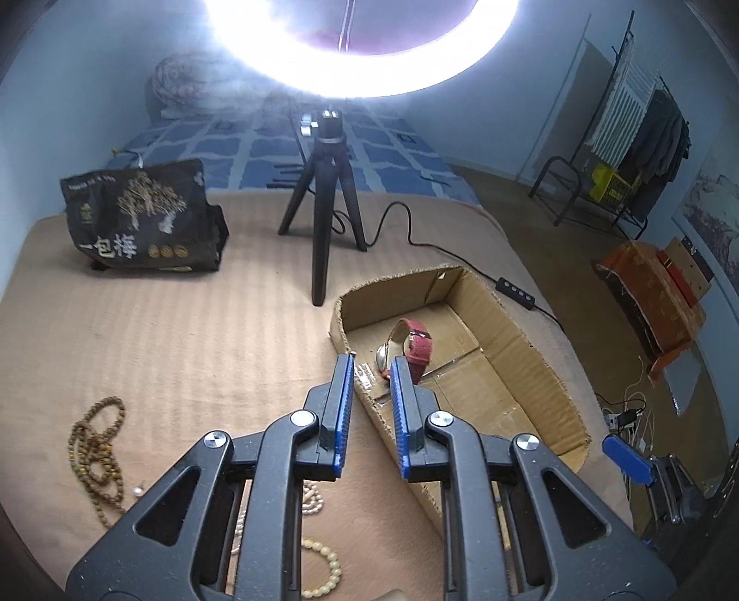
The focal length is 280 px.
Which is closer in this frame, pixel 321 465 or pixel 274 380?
pixel 321 465

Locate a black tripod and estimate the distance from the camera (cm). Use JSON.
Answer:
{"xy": [323, 223], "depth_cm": 28.5}

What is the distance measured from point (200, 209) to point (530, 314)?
46.1 cm

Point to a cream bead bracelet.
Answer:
[323, 568]

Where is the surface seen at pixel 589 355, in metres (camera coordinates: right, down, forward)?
(0.847, 0.246, 0.843)

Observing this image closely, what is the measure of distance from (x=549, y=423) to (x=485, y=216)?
44.7 cm

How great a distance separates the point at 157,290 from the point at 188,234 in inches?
3.40

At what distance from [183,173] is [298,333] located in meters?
0.207

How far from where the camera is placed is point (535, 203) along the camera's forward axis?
64.71 inches

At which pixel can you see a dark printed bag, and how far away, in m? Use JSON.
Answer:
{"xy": [137, 217], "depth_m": 0.235}

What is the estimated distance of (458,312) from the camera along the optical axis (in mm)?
342

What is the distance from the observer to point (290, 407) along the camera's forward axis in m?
0.236

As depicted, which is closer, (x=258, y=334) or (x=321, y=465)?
(x=321, y=465)

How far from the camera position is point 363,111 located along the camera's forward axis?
3.289 feet

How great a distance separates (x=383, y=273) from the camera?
380 millimetres

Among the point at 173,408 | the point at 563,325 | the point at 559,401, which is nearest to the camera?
the point at 173,408

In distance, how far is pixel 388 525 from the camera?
0.180 m

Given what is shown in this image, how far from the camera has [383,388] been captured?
26.0 cm

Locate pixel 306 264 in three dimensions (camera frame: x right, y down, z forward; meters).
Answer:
(-0.081, -0.035, 0.357)

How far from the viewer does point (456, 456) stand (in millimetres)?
61
